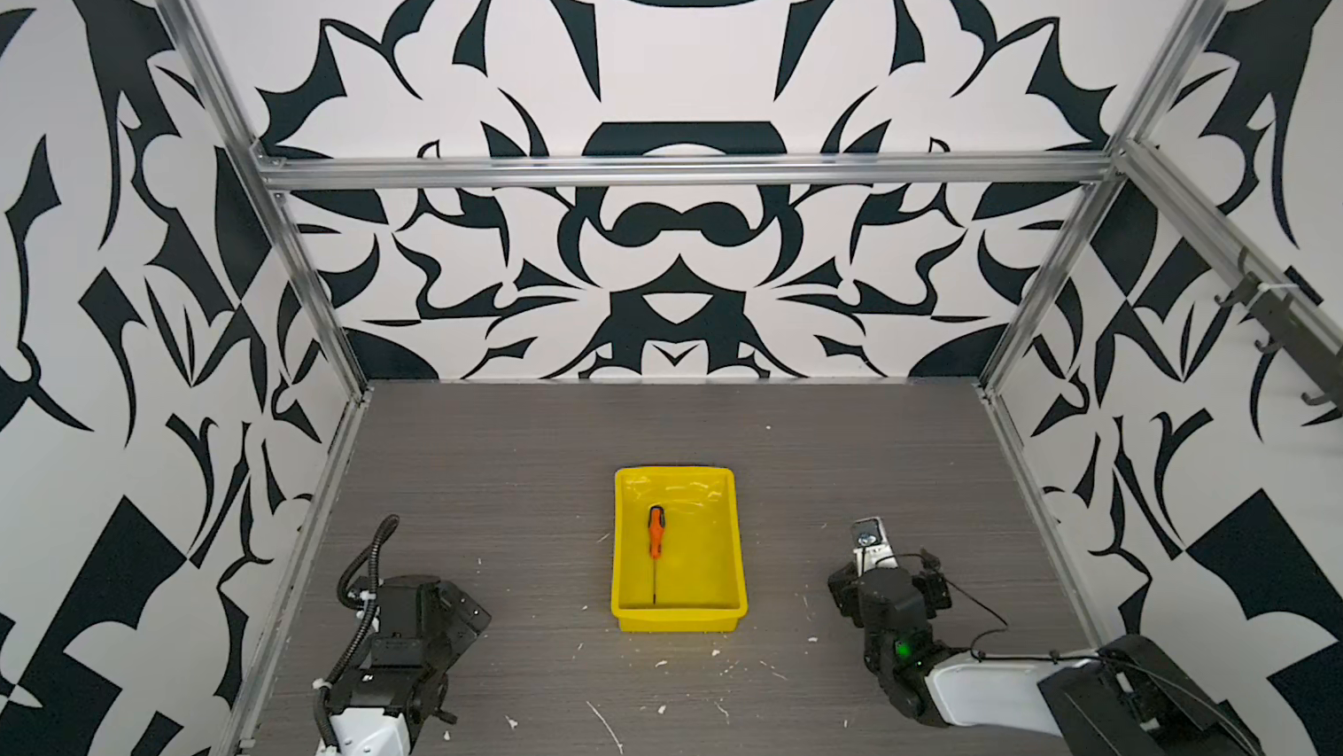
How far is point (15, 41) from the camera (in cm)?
60.1
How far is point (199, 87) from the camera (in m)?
0.85
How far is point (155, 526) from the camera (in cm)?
77.8
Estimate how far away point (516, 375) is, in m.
1.27
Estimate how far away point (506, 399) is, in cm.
124.0
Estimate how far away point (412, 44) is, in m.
0.84
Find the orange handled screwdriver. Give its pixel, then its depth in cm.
(655, 520), 101.8 cm
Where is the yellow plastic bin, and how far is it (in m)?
(677, 560), 0.996 m
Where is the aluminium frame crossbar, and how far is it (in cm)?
(267, 170), 93.1 cm
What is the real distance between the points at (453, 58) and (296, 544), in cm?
75.9
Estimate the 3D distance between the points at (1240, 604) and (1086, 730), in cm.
46.8
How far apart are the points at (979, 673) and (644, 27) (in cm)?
81.4
